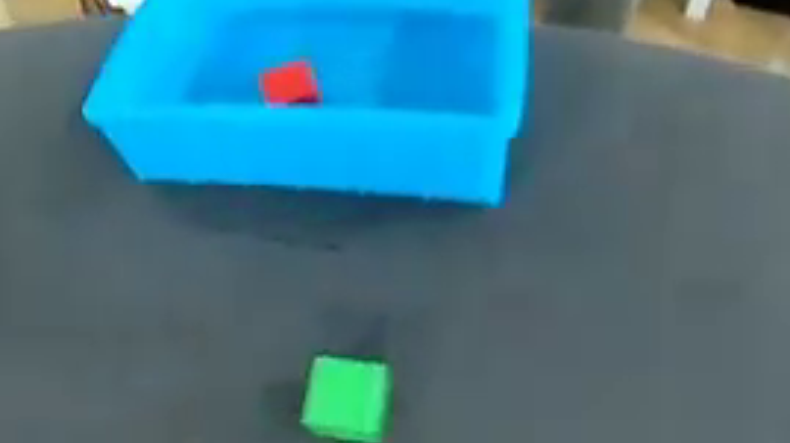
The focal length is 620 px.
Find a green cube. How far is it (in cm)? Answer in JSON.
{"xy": [345, 397], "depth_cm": 25.5}
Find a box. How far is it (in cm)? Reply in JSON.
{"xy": [298, 156], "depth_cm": 29.9}
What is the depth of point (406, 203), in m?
0.325
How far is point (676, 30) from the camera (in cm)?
136.1
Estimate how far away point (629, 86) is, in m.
0.359
